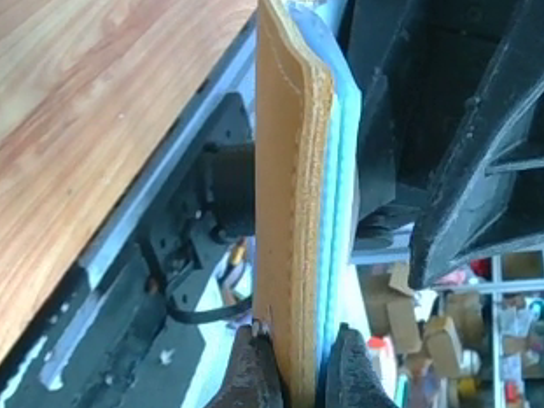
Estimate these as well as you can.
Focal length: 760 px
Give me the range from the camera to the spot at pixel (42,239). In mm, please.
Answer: 344 mm
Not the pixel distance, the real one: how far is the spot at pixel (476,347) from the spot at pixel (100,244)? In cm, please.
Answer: 489.8 cm
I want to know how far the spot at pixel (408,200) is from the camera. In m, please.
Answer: 0.238 m
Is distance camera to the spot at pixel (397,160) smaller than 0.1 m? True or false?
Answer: false
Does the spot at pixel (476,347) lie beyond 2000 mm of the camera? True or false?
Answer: true
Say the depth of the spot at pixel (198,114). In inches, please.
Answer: 20.8 in
